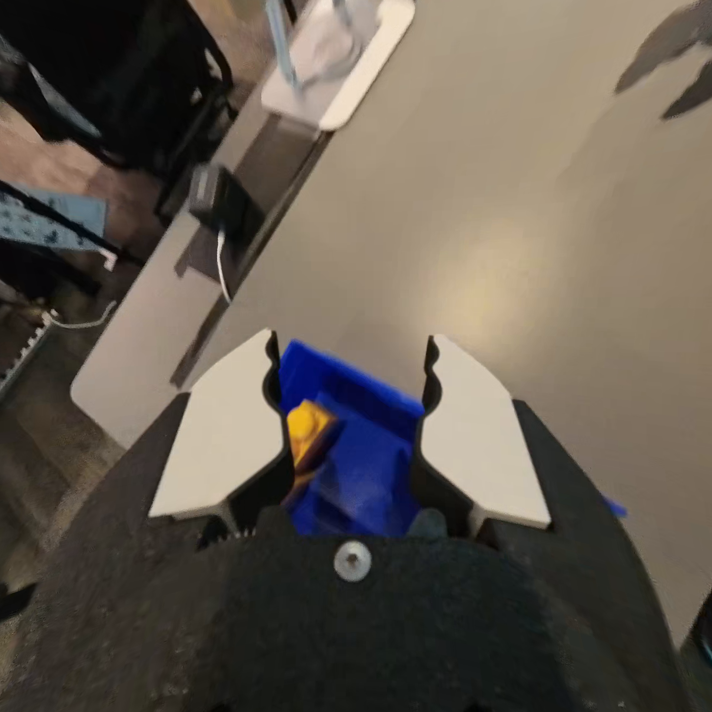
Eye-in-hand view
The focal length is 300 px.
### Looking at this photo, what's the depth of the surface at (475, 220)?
Approximately 361 millimetres

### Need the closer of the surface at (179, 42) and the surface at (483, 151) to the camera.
The surface at (483, 151)

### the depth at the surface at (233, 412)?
Approximately 82 millimetres

